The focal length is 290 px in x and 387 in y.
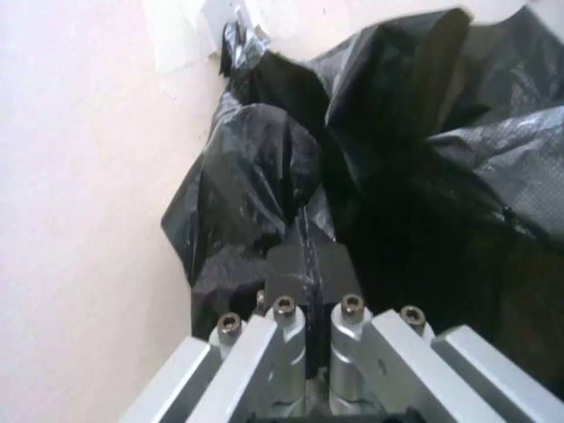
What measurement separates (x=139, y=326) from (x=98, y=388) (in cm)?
5.6

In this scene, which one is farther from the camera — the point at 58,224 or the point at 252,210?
the point at 58,224

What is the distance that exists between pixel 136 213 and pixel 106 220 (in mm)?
25

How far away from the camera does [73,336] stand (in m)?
0.26

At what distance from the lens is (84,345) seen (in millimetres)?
260

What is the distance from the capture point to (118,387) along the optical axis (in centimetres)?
27.4

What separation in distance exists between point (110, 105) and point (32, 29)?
0.248 feet

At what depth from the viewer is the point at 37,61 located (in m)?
0.24

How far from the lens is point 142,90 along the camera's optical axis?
0.889 ft

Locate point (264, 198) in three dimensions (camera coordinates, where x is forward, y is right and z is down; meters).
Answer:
(0.118, -0.007, -0.005)

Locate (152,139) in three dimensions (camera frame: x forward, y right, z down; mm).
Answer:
(273, -122, -54)

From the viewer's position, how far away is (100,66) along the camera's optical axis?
257 millimetres

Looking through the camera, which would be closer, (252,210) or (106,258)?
(252,210)

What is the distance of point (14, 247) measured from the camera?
0.24m

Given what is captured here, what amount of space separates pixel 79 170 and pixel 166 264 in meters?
0.10

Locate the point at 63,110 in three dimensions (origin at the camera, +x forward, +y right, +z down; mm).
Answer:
(245, -187, -68)

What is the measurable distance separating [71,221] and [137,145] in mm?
75

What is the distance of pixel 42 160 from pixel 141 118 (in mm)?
84

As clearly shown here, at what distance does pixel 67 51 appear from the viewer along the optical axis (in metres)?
0.25

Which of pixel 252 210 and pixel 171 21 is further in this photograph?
pixel 171 21

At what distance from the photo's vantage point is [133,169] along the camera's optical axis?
0.875 feet
